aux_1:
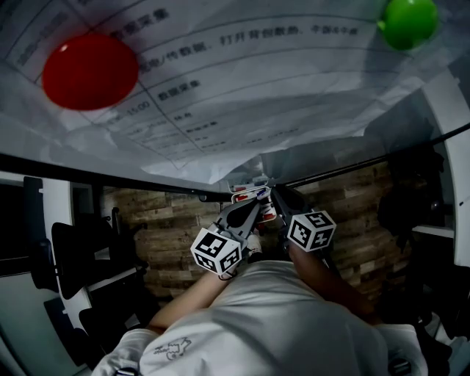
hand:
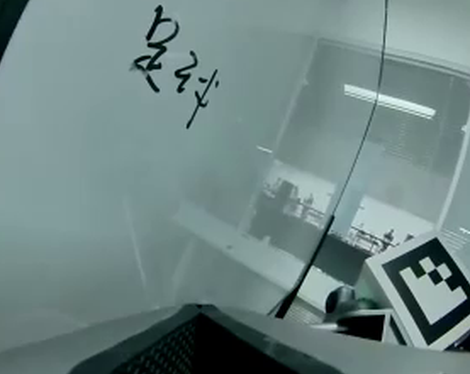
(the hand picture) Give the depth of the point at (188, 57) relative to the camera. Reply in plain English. Close to 0.092 meters.
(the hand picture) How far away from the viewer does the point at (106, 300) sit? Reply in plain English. 0.105 meters, roughly.
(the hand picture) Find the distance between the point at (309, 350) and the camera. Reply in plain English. Around 0.074 meters.
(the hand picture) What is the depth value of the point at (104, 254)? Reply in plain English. 0.094 meters from the camera.
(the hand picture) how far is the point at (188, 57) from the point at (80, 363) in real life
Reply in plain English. That's roughly 0.111 meters.
